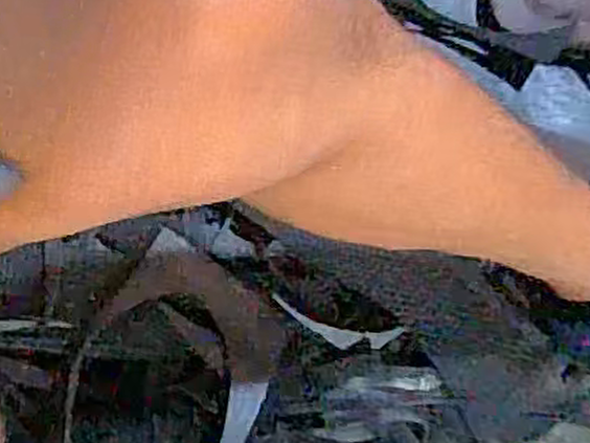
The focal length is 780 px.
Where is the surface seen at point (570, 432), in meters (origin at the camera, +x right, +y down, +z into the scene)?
(0.164, 0.129, 0.543)

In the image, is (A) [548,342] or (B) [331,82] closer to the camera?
(B) [331,82]

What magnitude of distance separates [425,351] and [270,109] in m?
0.333

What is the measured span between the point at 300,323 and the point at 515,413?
145 millimetres

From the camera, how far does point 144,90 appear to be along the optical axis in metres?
0.199

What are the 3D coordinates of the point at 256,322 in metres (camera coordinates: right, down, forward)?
(-0.026, 0.062, 0.493)

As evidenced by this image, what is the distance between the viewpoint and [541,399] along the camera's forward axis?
1.774 ft

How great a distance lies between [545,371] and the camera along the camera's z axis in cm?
54.3

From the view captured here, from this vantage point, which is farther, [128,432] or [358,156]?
[128,432]

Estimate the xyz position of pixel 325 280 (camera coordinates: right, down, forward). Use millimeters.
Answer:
(16, 36, 513)

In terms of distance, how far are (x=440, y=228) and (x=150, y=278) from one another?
20.1 cm

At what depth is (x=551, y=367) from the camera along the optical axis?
54.3cm

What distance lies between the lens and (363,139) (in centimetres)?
26.9

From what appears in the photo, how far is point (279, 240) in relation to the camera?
513mm

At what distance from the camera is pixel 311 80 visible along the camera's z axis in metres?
0.227

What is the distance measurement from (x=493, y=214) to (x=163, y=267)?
0.685ft

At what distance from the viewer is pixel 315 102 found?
23.5 centimetres

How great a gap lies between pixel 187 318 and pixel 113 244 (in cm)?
6.6

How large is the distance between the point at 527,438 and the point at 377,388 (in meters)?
0.099

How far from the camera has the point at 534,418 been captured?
538 mm

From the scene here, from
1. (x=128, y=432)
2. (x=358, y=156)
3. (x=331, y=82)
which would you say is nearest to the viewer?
(x=331, y=82)

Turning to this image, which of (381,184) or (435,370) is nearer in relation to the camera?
(381,184)

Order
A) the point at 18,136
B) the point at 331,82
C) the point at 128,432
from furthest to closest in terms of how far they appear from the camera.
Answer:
the point at 128,432
the point at 331,82
the point at 18,136
